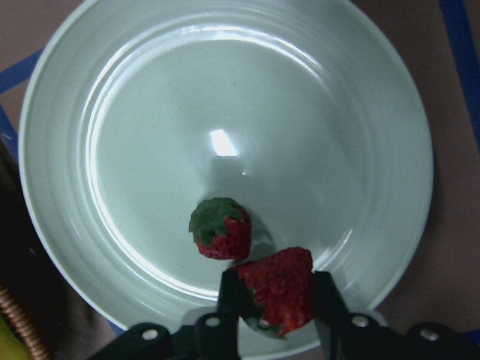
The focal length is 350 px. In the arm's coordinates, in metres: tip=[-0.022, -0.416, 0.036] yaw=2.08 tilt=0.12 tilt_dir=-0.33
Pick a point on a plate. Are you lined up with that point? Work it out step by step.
Plate: at (279, 106)
Where the gripper would land: (270, 267)
Error right in the image ≈ 0.006 m
Error up in the image ≈ 0.091 m
Image right, in the arm's axes = (cos(yaw), sin(yaw)) = (cos(2.08), sin(2.08)) = (-0.487, 0.873)
Image up, in the arm's axes = (-sin(yaw), cos(yaw)) = (-0.873, -0.487)
Move = error right × image right + error up × image up = 0.006 × (-0.487, 0.873) + 0.091 × (-0.873, -0.487) = (-0.082, -0.039) m
Goal = tip + move = (-0.022, -0.416) + (-0.082, -0.039) = (-0.104, -0.455) m
Distance to move = √((-0.082)² + (-0.039)²) = 0.091 m
Lined up (within 0.02 m)? 0.091 ≥ 0.02, so no
